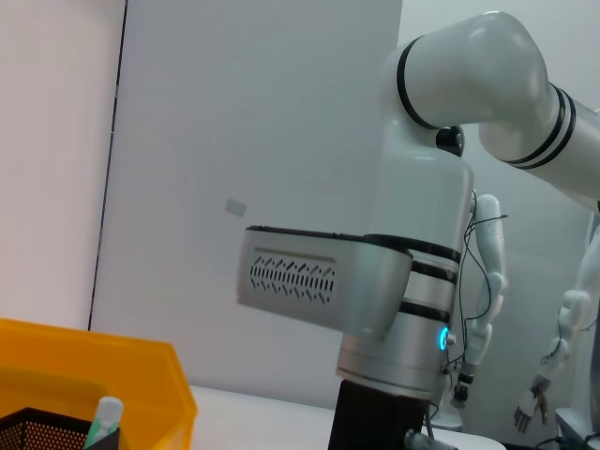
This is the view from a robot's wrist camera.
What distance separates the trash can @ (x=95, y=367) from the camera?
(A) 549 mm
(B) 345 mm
A
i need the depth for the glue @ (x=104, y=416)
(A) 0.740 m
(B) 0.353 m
B
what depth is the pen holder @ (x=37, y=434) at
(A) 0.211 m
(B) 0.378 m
B
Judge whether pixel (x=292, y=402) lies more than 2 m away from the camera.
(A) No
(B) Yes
A
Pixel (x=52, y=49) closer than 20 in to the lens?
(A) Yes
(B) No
B
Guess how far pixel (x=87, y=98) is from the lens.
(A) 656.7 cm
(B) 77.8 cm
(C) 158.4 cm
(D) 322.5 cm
B
